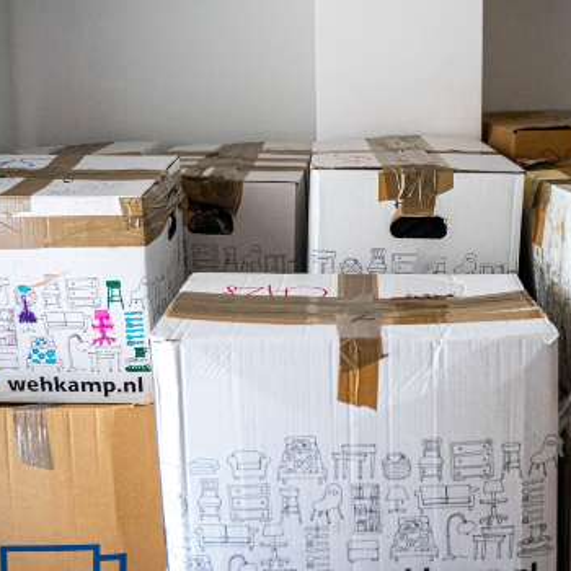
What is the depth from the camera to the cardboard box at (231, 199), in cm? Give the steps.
Edge pixels: (168, 153), (310, 153)
Actual size across the line of sight ~ 25.4 cm
Size in the image = 310 - 168 = 142 px
Focal length ~ 860 px
Depth = focal length * actual size / size in the image = 860 * 25.4 / 142 = 153.8 cm
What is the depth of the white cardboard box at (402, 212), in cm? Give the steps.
Edge pixels: (308, 204), (523, 204)
Actual size across the line of sight ~ 34.6 cm
Size in the image = 523 - 308 = 215 px
Depth = focal length * actual size / size in the image = 860 * 34.6 / 215 = 138.4 cm
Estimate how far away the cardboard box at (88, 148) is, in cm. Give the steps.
Edge pixels: (15, 150), (159, 149)
Actual size across the line of sight ~ 33.1 cm
Size in the image = sqrt((159 - 15)**2 + (150 - 149)**2) = 144 px
Depth = focal length * actual size / size in the image = 860 * 33.1 / 144 = 197.7 cm
